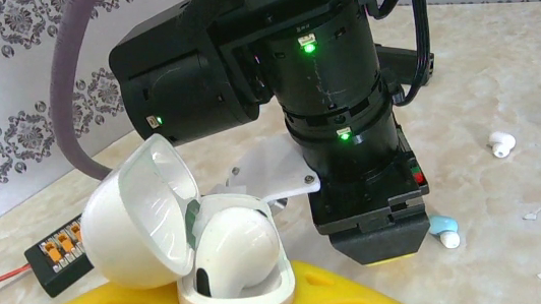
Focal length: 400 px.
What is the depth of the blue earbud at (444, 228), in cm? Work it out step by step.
Actual span ≈ 2.0 cm
Edge pixels: (443, 245), (445, 216)
Span in the image = sqrt((445 - 443)^2 + (245 - 216)^2) = 29 px
Depth = focal length * actual span / span in the image = 400 * 2.0 / 29 = 27.6 cm
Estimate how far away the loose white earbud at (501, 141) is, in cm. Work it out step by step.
Actual span ≈ 2.3 cm
Edge pixels: (498, 158), (504, 132)
Span in the image = sqrt((504 - 498)^2 + (158 - 132)^2) = 27 px
Depth = focal length * actual span / span in the image = 400 * 2.3 / 27 = 34.1 cm
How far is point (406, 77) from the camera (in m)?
0.484
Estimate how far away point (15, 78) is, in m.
0.488
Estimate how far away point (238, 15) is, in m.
0.183
